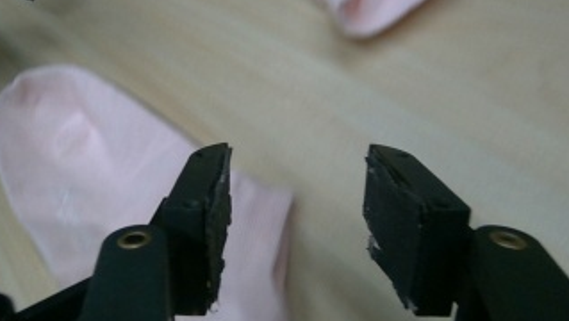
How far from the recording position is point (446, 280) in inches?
2.87

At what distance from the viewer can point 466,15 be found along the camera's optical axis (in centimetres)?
17.8

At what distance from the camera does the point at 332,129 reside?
0.542 ft

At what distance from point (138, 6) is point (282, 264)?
0.190 metres

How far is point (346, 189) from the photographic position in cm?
15.1

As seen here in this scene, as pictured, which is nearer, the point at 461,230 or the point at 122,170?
the point at 461,230

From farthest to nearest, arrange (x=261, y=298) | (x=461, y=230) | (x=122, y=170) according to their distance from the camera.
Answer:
(x=122, y=170) → (x=261, y=298) → (x=461, y=230)

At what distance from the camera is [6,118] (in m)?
0.214

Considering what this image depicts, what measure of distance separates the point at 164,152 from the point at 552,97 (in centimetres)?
16.0

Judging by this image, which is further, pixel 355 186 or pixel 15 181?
pixel 15 181

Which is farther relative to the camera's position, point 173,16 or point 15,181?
point 173,16

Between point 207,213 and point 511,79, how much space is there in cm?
14.2

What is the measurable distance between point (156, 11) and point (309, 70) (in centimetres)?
11.3

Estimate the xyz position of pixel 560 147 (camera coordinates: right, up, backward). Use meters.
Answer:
(0.098, 0.005, -0.142)

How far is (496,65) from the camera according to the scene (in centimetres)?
16.2

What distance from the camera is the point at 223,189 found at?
8.4 cm

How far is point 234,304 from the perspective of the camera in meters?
0.135

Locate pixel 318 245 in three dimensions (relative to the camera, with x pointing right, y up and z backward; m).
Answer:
(0.012, -0.031, -0.143)

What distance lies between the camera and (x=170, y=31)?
21.8cm

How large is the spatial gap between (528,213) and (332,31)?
4.53 inches

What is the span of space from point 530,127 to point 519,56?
34 millimetres

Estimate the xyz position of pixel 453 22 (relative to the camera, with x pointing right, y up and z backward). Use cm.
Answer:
(7.6, 6.3, -17.7)

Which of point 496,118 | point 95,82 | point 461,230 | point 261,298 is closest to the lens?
point 461,230
